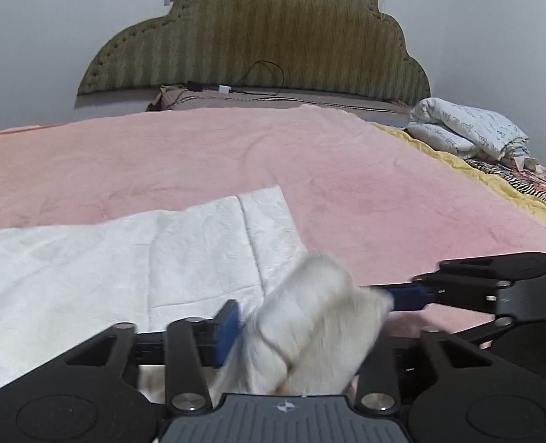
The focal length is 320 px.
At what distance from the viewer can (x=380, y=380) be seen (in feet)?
0.213

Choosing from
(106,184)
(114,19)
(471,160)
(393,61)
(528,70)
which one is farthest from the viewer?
(393,61)

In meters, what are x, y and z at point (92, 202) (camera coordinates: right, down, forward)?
(-0.191, -0.022, 0.303)

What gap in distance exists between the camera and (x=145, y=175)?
374 millimetres

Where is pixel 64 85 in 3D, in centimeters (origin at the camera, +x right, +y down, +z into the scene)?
(-92.9, -60.9, 112.3)

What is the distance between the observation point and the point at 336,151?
20.95 inches

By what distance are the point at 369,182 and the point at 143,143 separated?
13.77 inches

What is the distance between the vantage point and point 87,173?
0.364 m

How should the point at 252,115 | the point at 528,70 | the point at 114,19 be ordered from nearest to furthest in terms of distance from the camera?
the point at 252,115
the point at 114,19
the point at 528,70

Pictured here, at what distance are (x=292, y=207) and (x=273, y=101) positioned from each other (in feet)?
3.527

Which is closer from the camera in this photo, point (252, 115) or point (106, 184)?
point (106, 184)

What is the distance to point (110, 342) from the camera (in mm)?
83

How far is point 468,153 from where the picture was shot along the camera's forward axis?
2.672 feet

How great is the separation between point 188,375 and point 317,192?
0.324 metres

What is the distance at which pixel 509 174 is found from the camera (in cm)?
72.4

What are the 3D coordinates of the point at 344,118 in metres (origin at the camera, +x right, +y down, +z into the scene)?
(0.185, -0.273, 0.806)

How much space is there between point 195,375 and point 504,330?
12.2cm

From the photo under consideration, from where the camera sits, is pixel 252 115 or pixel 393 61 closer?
pixel 252 115

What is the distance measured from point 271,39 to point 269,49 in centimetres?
5.3

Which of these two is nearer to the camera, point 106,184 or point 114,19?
point 106,184

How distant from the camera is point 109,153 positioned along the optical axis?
432 mm

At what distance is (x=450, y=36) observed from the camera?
1709mm

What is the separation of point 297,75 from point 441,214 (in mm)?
1382
